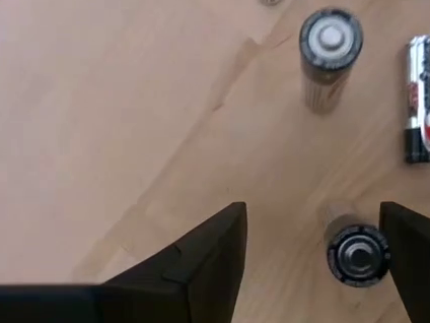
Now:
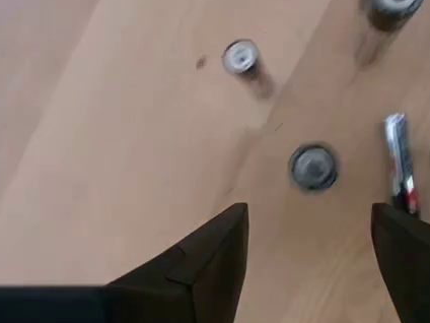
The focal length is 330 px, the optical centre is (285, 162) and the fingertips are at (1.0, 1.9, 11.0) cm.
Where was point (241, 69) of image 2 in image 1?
out of view
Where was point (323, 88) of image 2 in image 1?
[342, 0]
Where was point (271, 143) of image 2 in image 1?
[273, 59]
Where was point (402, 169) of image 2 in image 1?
[424, 97]
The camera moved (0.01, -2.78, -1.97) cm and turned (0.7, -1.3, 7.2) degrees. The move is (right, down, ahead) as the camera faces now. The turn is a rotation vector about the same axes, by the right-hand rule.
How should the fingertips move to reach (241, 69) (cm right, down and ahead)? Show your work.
In image 1: out of view, so can't triangulate
Depth ≈ 9.8 cm
Right of the camera = (x − centre x) × depth / focal length = (241 − 285) × 9.8 / 330 = -1.3 cm
Down from the camera = (y − centre y) × depth / focal length = (69 − 162) × 9.8 / 330 = -2.8 cm
Offset = (right, down, depth) − fingertips = (-1.3, -2.8, 9.8) − (1.0, 1.9, 11.0) = (-2.3, -4.7, -1.2) cm
Would the fingertips close on that exact spot? no
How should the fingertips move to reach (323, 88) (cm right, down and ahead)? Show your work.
In image 1: (342, 0)
Lens distortion: small
Corrected for the turn = (342, 0) rotated by (-0.7, 1.3, -7.2) degrees = (329, -2)
Shift in y = -2 − 88 = -90 px
Pixels from centre = -2 − 162 = -164 px
Depth = (focal length × move down − pixels from centre × move ahead) / shift = (330 × (-2.78) − (-164) × (-1.97)) / (-90) = (-917.4 − 323.08) / (-90) = -1240.48 / (-90) = 13.8 cm
Right of the camera = (x − centre x) × depth / focal length = (323 − 285) × 13.8 / 330 = 1.6 cm
Down from the camera = (y − centre y) × depth / focal length = (88 − 162) × 13.8 / 330 = -3.1 cm
Offset = (right, down, depth) − fingertips = (1.6, -3.1, 13.8) − (1.0, 1.9, 11.0) = (0.6, -5.0, 2.8) cm
Would the fingertips close on that exact spot? no
